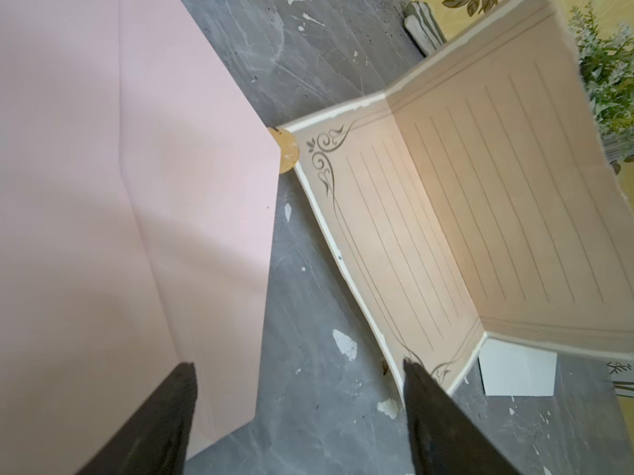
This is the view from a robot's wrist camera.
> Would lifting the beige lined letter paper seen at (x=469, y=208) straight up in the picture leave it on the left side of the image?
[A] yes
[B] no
[B]
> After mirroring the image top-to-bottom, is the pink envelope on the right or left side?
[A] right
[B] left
[B]
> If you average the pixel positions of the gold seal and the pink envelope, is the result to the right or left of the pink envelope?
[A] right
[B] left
[A]
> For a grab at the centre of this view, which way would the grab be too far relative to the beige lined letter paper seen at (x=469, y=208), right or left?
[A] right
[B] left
[B]
